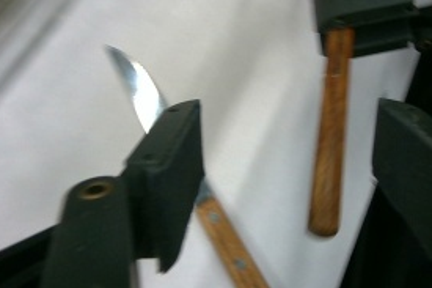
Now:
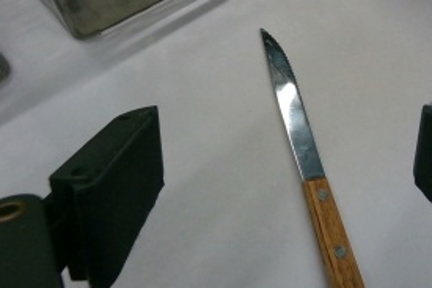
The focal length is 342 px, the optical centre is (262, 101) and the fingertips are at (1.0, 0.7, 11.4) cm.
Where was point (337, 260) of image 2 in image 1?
[238, 272]
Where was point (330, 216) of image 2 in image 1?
[225, 235]
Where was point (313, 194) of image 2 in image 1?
[205, 220]
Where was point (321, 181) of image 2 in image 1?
[210, 205]
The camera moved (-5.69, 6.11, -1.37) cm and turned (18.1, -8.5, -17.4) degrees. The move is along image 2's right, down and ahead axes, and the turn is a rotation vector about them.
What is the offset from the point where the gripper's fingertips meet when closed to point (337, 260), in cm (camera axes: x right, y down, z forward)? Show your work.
Same point in image 1: (238, 272)
Lens distortion: small
Without the rotation = (238, 272) rotated by (-18.1, 8.5, 17.4) degrees = (208, 421)
Shift in y = 421 − 260 = 161 px
Pixels from centre = 421 − 101 = 320 px
Depth = (focal length × move down − pixels from centre × move ahead) ÷ shift = (342 × 6.11 − 320 × (-1.37)) ÷ 161 = (2089.62 − (-438.4)) ÷ 161 = 2528.02 ÷ 161 = 15.7 cm
Right of the camera = (x − centre x) × depth ÷ focal length = (337 − 262) × 15.7 ÷ 342 = 3.4 cm
Down from the camera = (y − centre y) × depth ÷ focal length = (260 − 101) × 15.7 ÷ 342 = 7.3 cm
From the fingertips = (right, down, depth) − fingertips = (3.4, 7.3, 15.7) − (1.0, 0.7, 11.4) = (2.4, 6.6, 4.3) cm
Between the fingers? no
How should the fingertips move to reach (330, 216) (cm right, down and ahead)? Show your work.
Same point in image 1: (225, 235)
Lens distortion: small
Without the rotation = (225, 235) rotated by (-18.1, 8.5, 17.4) degrees = (210, 364)
Shift in y = 364 − 216 = 148 px
Pixels from centre = 364 − 101 = 263 px
Depth = (focal length × move down − pixels from centre × move ahead) ÷ shift = (342 × 6.11 − 263 × (-1.37)) ÷ 148 = (2089.62 − (-360.31)) ÷ 148 = 2449.93 ÷ 148 = 16.6 cm
Right of the camera = (x − centre x) × depth ÷ focal length = (330 − 262) × 16.6 ÷ 342 = 3.3 cm
Down from the camera = (y − centre y) × depth ÷ focal length = (216 − 101) × 16.6 ÷ 342 = 5.6 cm
From the fingertips = (right, down, depth) − fingertips = (3.3, 5.6, 16.6) − (1.0, 0.7, 11.4) = (2.3, 4.9, 5.2) cm
Between the fingers? no
